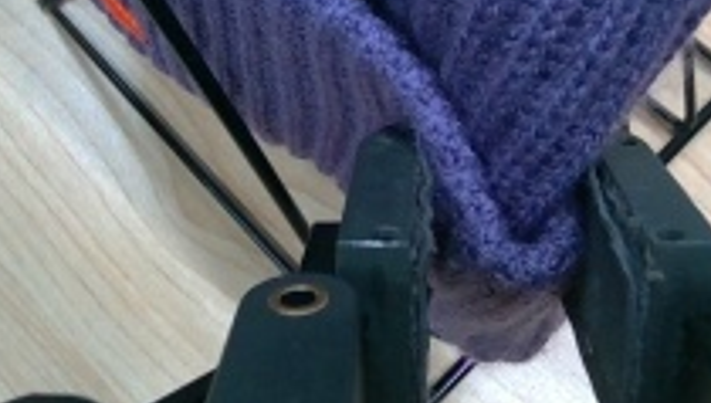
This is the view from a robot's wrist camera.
depth to the spot at (x=445, y=181): 8.5 cm
greater camera distance (the spot at (x=397, y=370), the spot at (x=55, y=262)): The spot at (x=55, y=262)
more remote of the spot at (x=110, y=303) and the spot at (x=76, y=1): The spot at (x=76, y=1)
the spot at (x=116, y=336) depth from viewpoint: 22.3 cm
depth at the spot at (x=326, y=208): 23.3 cm
3D dist the spot at (x=116, y=336) to the spot at (x=110, y=303): 1.0 cm
